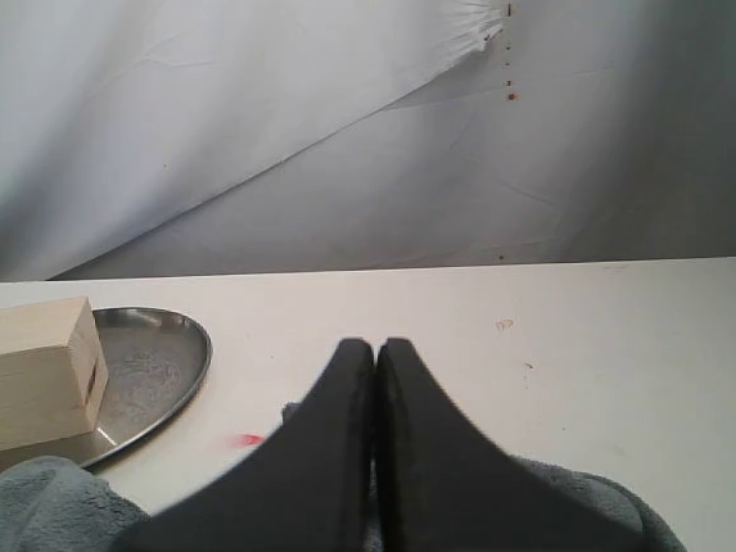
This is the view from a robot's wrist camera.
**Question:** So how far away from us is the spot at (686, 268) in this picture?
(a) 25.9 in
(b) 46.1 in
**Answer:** a

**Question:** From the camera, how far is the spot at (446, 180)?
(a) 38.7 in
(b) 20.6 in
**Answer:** a

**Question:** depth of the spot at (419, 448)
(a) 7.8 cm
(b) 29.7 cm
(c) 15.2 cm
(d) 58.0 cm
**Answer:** a

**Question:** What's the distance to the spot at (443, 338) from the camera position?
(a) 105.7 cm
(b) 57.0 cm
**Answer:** b

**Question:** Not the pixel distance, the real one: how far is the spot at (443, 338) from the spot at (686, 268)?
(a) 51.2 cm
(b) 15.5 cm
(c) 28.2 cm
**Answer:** c

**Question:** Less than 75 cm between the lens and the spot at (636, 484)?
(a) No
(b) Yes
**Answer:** b

